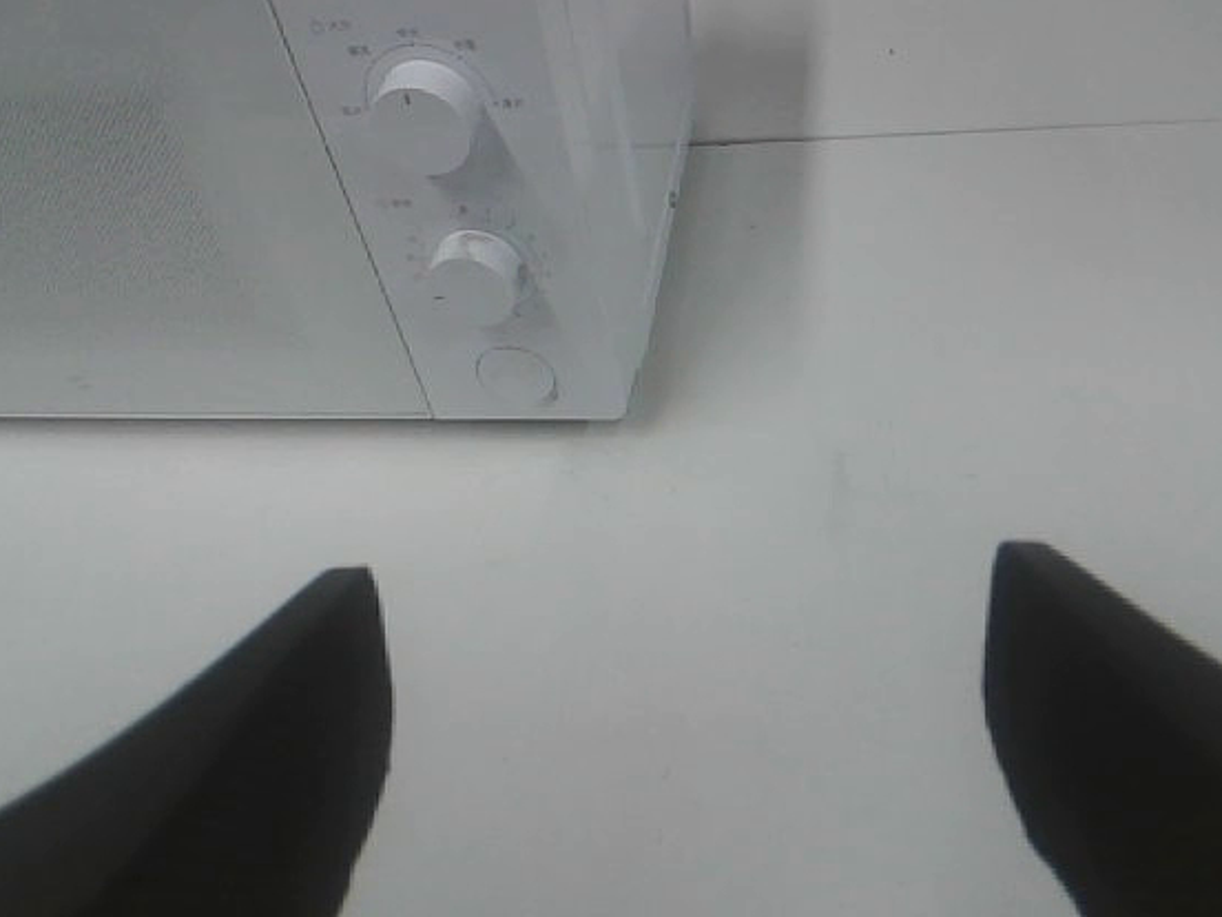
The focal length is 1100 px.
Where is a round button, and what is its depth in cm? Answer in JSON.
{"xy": [516, 375], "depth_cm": 48.8}
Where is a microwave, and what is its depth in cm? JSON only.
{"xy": [319, 129], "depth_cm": 41.3}
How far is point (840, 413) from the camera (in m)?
0.50
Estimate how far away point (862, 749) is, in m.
0.39
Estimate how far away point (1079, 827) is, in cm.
9.2
